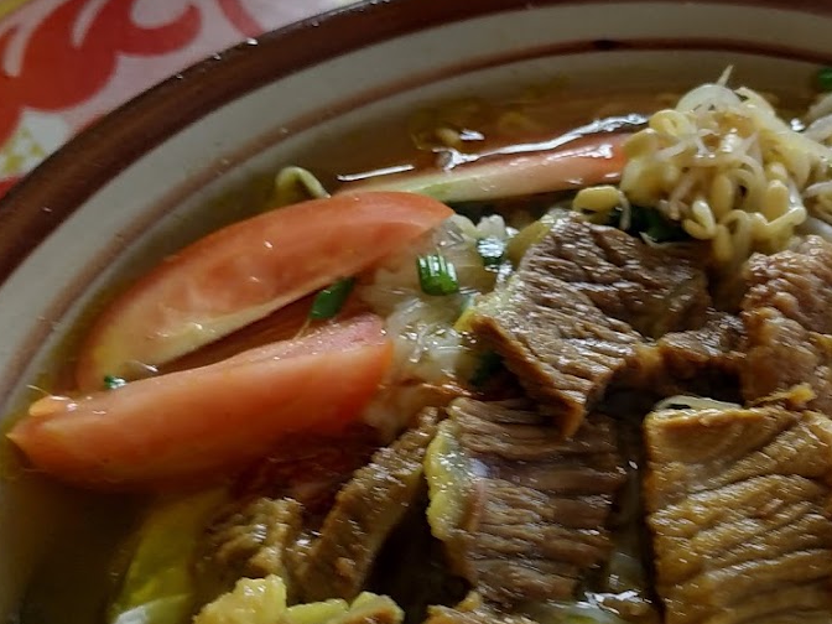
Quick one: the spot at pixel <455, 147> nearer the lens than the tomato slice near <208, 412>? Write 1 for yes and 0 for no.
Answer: 0
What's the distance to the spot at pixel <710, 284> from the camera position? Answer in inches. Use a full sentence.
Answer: The range from the camera to the spot at pixel <710, 284> is 10.5 in.
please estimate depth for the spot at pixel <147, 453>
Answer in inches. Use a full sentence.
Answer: Looking through the camera, the spot at pixel <147, 453> is about 9.5 in away.
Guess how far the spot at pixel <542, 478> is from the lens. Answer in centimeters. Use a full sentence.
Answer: The range from the camera to the spot at pixel <542, 478> is 23.4 cm.
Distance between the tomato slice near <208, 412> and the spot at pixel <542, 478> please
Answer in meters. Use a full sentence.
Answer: The tomato slice near <208, 412> and the spot at pixel <542, 478> sit about 0.048 m from each other.
